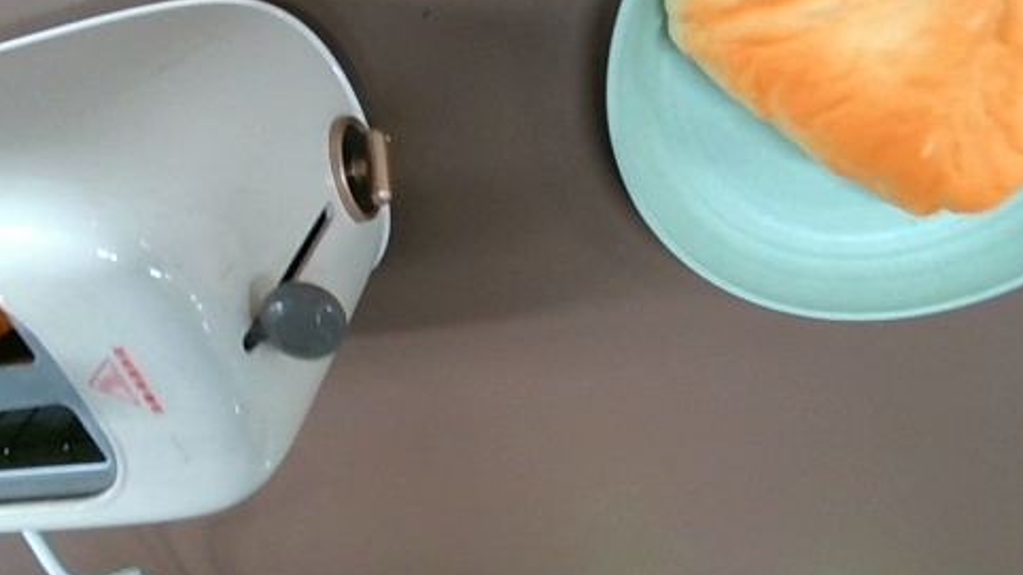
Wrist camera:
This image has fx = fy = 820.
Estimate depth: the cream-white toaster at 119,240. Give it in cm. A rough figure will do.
About 20 cm
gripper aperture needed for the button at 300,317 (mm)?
About 24 mm
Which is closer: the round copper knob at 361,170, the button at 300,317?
The button
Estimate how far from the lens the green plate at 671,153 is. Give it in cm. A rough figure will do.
About 32 cm
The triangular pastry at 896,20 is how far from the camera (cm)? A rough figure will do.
About 24 cm
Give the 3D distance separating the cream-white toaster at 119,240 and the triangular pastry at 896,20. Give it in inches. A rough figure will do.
About 9 in
